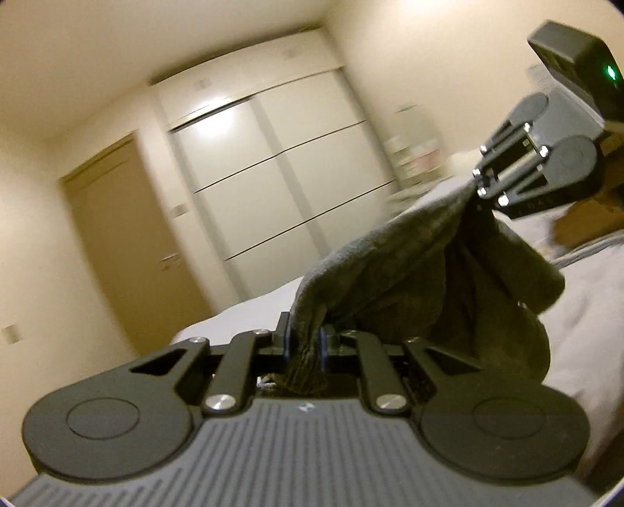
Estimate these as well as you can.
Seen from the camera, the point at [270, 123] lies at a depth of 2.28 metres.
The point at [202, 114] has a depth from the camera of 2.16 metres.
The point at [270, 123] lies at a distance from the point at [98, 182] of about 1.65 metres.
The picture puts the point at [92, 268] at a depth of 2.09 metres.
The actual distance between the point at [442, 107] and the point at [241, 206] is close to 1.69 metres.
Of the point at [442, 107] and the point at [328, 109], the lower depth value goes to the point at [442, 107].
